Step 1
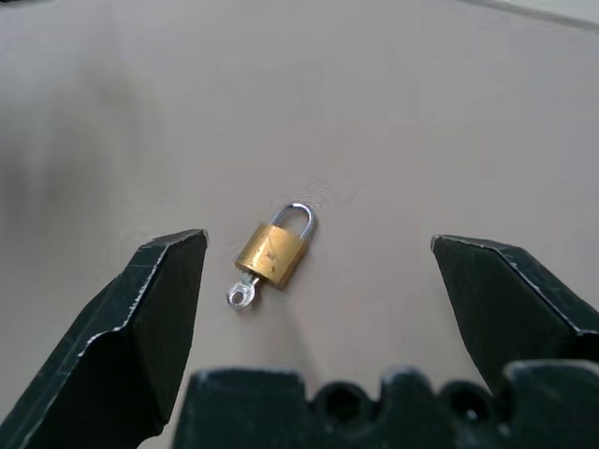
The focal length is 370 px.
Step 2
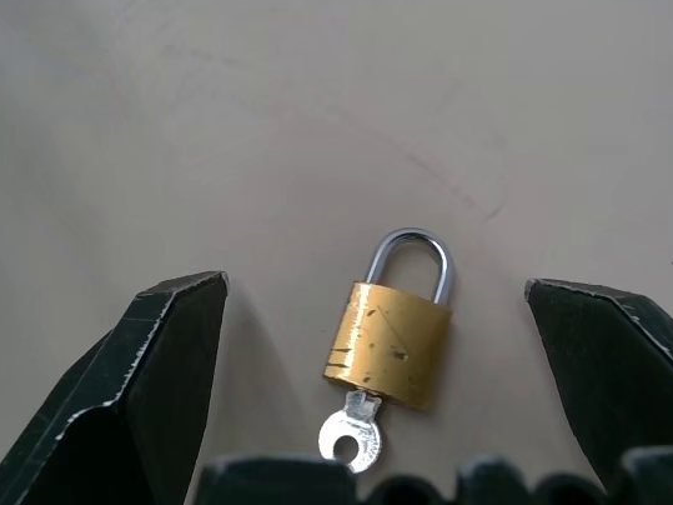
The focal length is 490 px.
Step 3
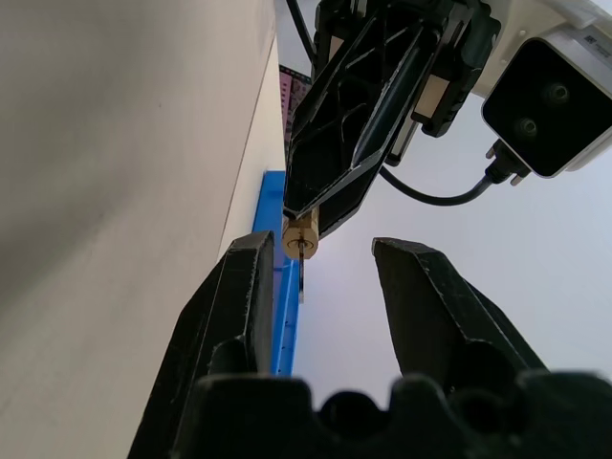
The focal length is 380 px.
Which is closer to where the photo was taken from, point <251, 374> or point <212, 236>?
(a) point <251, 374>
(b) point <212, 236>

a

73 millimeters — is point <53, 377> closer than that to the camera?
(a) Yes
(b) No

b

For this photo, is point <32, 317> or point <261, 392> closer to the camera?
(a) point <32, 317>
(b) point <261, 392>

b

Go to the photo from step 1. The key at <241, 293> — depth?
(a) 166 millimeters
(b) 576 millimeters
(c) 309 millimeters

a

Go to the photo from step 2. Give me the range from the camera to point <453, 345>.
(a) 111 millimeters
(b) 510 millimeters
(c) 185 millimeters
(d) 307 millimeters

a

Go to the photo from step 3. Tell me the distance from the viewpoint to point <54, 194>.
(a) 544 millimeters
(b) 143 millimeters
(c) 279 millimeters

b

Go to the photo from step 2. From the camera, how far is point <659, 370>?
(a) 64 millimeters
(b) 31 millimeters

a

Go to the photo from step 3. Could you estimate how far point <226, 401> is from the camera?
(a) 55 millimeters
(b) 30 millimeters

a

